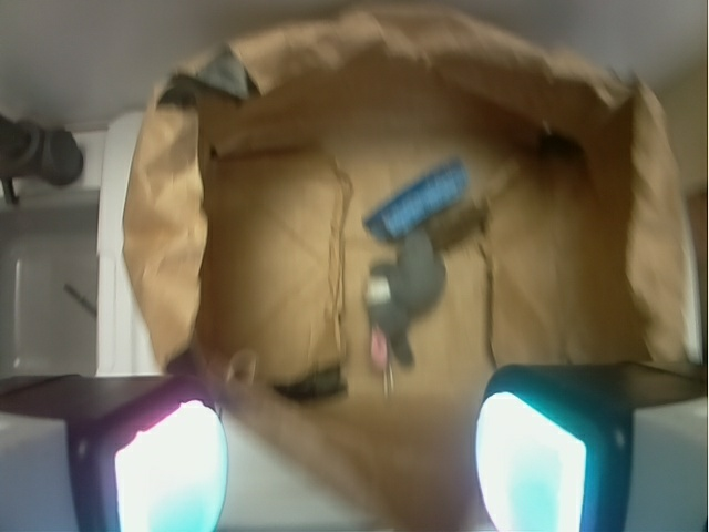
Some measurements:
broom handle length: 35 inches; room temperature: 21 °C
1. Camera distance of the spot near (415, 201) (cm)?
23.3 cm
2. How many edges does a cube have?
Twelve
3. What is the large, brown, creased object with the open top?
A paper bag
4. So which is further, point (397, 52) or the gray animal near (409, 290)?
The gray animal near (409, 290)
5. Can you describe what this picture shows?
A blurry view from above, past two glowing gripper fingers, into an open brown paper bag holding a gray plush-like toy, a blue item with pale lettering and a few dark objects, with part of a sink and a faucet at the left.
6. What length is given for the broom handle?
The broom handle is given as 35 inches long.
7. Find the depth of the paper bag near (155, 221). Use cm.
15.5 cm
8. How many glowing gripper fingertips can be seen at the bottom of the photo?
Two
